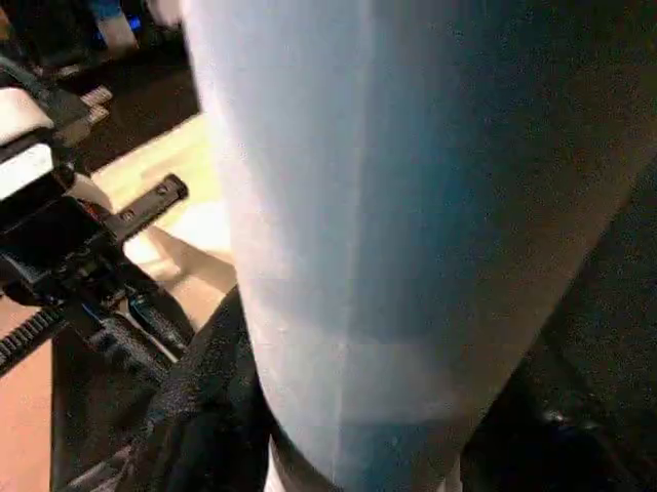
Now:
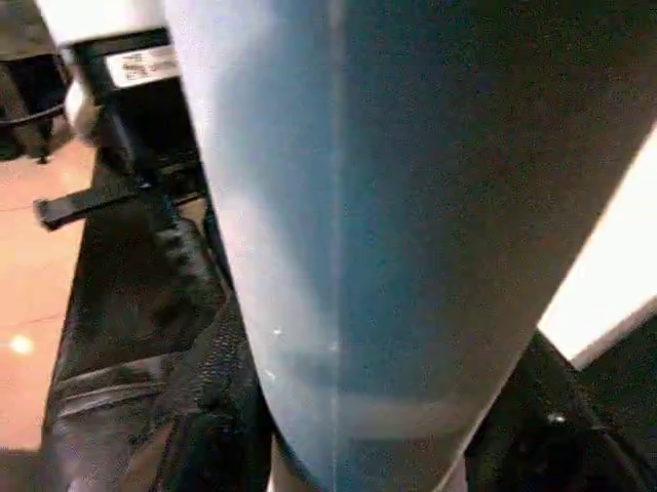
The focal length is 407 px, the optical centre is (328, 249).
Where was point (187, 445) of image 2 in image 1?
on the gripper
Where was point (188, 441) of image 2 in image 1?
on the gripper
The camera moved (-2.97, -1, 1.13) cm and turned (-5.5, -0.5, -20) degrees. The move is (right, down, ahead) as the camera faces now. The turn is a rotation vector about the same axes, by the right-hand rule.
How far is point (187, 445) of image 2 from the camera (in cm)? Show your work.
Same point in image 1: it moves with the camera, so can't triangulate
Estimated depth: about 6.3 cm
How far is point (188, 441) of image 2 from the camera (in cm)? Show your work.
Same point in image 1: it moves with the camera, so can't triangulate
Estimated depth: about 6.4 cm
